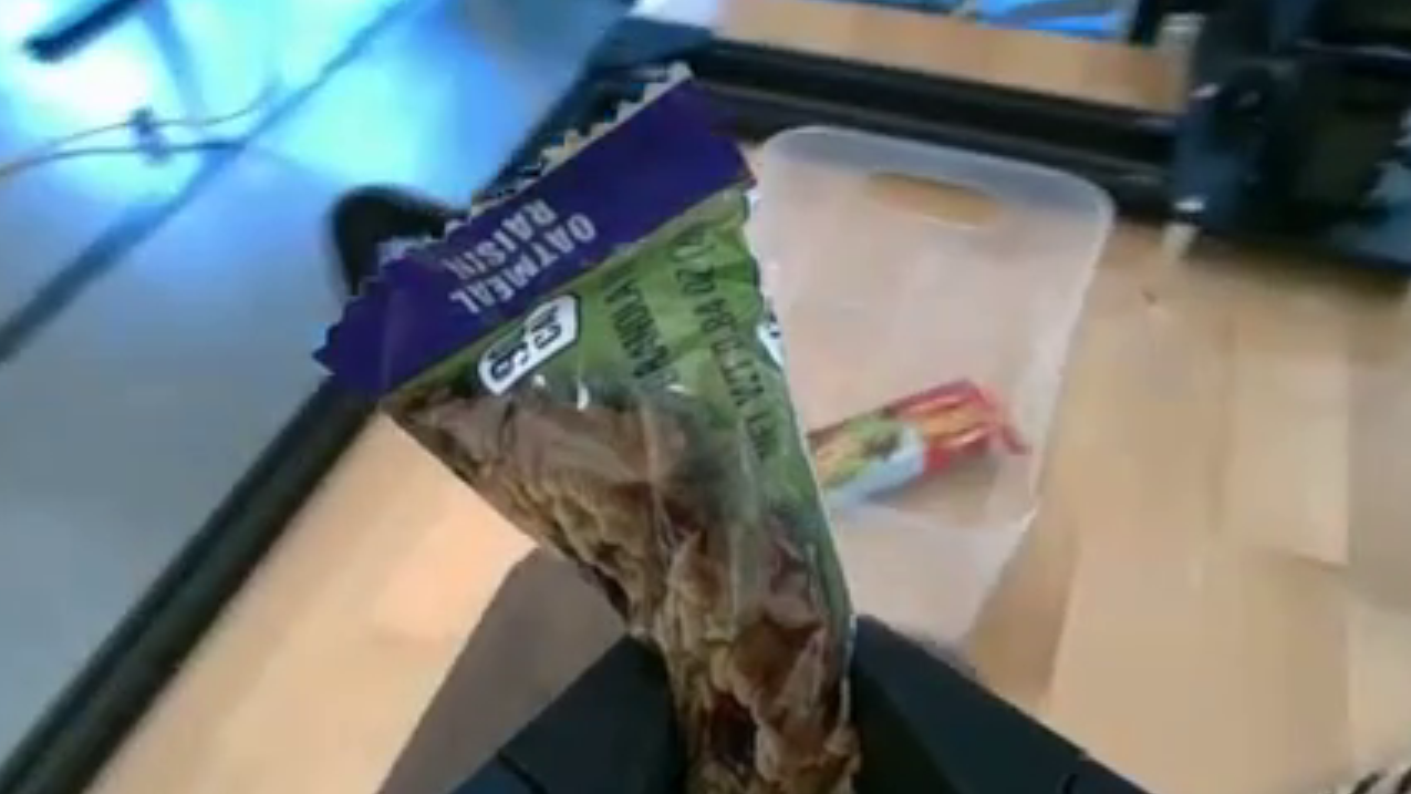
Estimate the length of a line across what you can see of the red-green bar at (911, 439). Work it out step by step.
Real size ≈ 3.4 cm
Edge pixels: (897, 399), (924, 477)
Size in pixels = √((924 - 897)² + (477 - 399)²) = 83 px
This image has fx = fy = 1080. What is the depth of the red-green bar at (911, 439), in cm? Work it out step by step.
Distance from the camera = focal length × real size / size in pixels = 1080 × 3.4 / 83 = 44.2 cm
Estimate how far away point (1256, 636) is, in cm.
37.4
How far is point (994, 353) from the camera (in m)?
0.467
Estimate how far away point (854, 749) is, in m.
0.088
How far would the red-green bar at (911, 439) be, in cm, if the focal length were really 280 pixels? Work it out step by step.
Distance from the camera = focal length × real size / size in pixels = 280 × 3.4 / 83 = 11.5 cm
